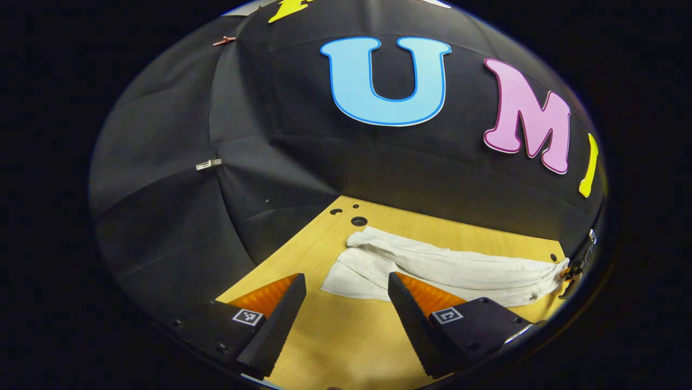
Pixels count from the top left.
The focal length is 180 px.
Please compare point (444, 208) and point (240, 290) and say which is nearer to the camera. point (240, 290)
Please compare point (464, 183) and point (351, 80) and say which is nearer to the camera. point (351, 80)
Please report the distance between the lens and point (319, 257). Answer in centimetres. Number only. 41.9
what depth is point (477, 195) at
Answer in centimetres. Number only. 40.9
